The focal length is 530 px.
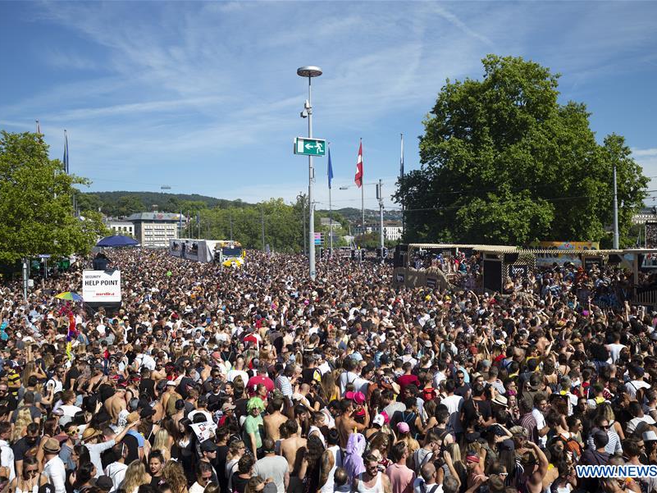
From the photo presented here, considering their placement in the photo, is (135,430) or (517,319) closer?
(135,430)

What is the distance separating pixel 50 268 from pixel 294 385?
3242cm

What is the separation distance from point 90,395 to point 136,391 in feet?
2.08

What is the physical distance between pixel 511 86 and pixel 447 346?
2686 centimetres

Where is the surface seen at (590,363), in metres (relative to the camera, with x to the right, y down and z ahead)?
(4.19, 1.88, 8.45)

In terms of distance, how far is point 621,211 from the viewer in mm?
34548

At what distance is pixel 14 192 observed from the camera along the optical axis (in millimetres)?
28389

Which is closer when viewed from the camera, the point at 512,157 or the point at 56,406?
the point at 56,406

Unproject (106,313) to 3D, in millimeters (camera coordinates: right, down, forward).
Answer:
(-7414, 2246, 17852)

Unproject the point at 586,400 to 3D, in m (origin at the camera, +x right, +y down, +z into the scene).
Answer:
(3.21, 1.92, 6.55)

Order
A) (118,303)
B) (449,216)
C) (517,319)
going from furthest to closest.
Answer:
1. (449,216)
2. (118,303)
3. (517,319)

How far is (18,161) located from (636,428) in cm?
3391

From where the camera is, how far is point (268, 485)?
473 centimetres

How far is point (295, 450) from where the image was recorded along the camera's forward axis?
5455 millimetres

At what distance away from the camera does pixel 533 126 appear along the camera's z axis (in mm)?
31842

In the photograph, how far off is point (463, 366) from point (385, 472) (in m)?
4.03

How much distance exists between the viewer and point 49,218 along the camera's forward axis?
2987 cm

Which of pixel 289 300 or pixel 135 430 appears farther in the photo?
pixel 289 300

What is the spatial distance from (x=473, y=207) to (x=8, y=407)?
27.6 m

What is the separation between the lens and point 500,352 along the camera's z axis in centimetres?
967

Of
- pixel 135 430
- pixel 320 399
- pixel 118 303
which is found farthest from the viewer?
pixel 118 303

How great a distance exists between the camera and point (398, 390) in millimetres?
7329

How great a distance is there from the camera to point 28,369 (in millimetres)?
9057
